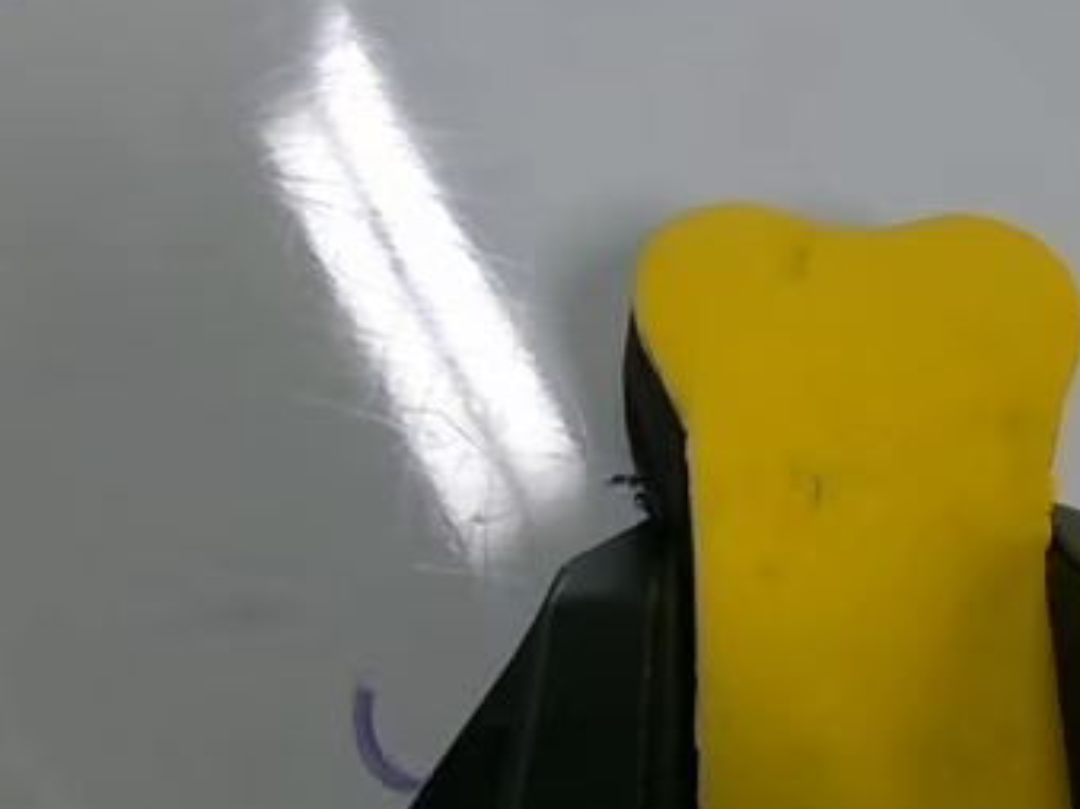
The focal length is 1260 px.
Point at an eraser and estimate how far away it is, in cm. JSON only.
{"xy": [861, 737], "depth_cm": 8.0}
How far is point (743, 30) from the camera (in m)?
0.127
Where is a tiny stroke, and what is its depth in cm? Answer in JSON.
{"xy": [367, 730], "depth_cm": 10.7}
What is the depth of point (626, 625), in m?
0.077
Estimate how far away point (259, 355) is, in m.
0.113
